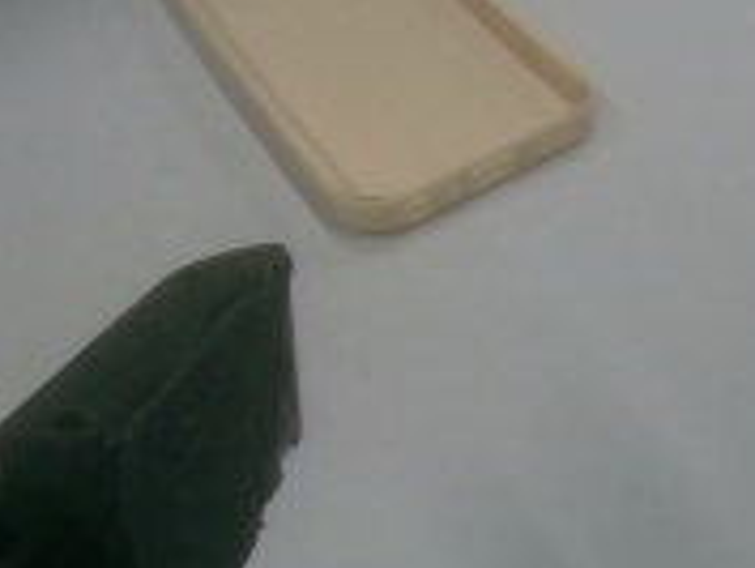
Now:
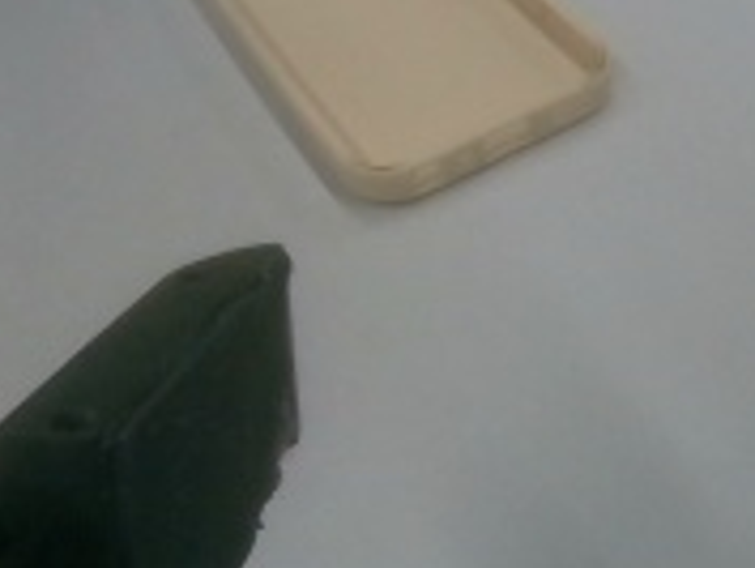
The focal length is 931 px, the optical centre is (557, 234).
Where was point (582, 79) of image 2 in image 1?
[565, 109]
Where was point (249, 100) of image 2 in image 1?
[241, 134]
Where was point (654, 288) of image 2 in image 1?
[639, 309]
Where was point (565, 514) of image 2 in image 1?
[555, 530]
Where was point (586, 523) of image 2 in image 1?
[576, 538]
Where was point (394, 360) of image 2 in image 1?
[386, 384]
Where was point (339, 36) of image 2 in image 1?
[328, 70]
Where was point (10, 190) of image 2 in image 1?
[7, 224]
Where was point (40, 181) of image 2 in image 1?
[36, 215]
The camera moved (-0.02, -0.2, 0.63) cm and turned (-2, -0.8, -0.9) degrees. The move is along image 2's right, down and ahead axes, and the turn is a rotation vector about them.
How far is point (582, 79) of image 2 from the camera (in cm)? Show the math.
Match in image 1: (565, 109)
Lens distortion: small
Without the rotation = (565, 109) rotated by (2, 0.8, 0.9) degrees = (580, 76)
Parallax in y = 76 - 79 = -3 px, too small to triangulate
Depth ≈ 25.9 cm
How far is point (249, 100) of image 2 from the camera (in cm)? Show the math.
Match in image 1: (241, 134)
Lens distortion: small
Without the rotation = (241, 134) rotated by (2, 0.8, 0.9) degrees = (256, 97)
Parallax in x = 256 - 249 = 7 px, too small to triangulate
Depth ≈ 25.9 cm
